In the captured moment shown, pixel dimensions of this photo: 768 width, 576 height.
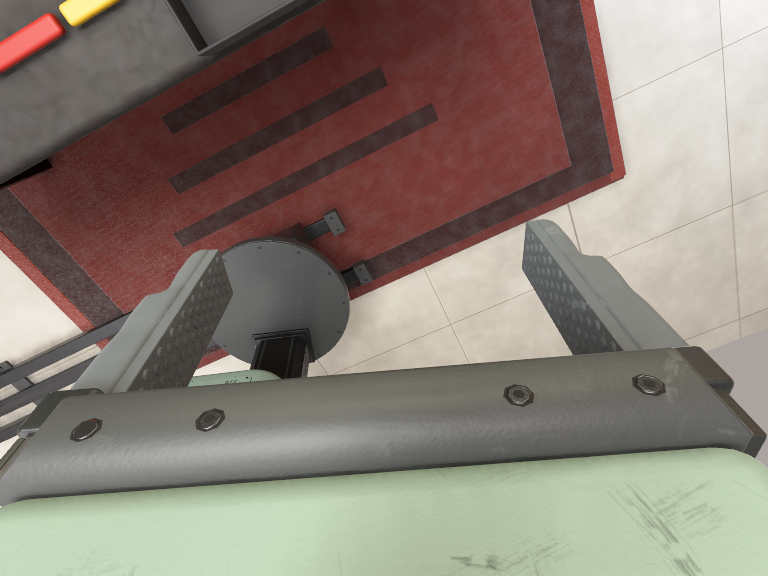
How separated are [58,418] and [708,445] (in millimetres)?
103

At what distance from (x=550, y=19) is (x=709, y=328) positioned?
4.273 ft

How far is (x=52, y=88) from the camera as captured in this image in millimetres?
509

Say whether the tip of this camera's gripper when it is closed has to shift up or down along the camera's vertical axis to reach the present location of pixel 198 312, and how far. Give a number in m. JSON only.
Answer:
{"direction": "down", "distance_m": 0.019}

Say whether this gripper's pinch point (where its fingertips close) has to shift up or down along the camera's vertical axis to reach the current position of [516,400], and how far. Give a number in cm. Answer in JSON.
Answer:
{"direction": "down", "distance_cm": 2.9}

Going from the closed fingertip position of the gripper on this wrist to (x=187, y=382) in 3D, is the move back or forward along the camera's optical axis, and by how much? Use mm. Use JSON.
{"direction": "back", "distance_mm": 38}

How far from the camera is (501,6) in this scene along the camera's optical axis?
3.594ft

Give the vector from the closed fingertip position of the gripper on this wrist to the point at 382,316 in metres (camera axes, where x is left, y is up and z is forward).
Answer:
(0.002, -0.112, 1.380)

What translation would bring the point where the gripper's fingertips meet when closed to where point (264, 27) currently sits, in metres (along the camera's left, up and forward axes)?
(0.133, 0.287, 0.336)

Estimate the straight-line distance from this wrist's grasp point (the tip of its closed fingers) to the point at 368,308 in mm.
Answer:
1364

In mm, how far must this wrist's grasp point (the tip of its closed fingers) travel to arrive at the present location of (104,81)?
525

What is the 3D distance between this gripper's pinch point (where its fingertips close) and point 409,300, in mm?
1361

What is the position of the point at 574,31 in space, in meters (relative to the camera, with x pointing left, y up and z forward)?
(-0.498, 0.671, 1.143)

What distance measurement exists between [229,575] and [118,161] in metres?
1.411

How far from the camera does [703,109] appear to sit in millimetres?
1281

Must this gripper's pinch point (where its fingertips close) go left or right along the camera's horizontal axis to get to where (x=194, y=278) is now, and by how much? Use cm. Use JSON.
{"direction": "left", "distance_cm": 5.8}

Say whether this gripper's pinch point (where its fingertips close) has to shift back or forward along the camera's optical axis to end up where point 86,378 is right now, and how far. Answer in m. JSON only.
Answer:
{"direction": "back", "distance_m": 0.061}

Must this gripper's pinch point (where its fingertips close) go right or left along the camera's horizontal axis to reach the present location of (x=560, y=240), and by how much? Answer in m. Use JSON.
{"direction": "right", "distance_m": 0.061}

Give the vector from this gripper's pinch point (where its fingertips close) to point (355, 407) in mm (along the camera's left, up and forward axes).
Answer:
(1, -30, -92)

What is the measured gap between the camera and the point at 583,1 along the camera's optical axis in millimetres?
1116
